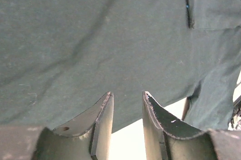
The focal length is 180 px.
By how much should the gripper move forward to bring its tips level with the shirt at [92, 32]?
A: 16.7 cm
B: 11.9 cm
C: 23.4 cm
D: 8.4 cm
B
Does the shirt at [92, 32] lie on the left-hand or right-hand side of the gripper?
A: right
B: left
B
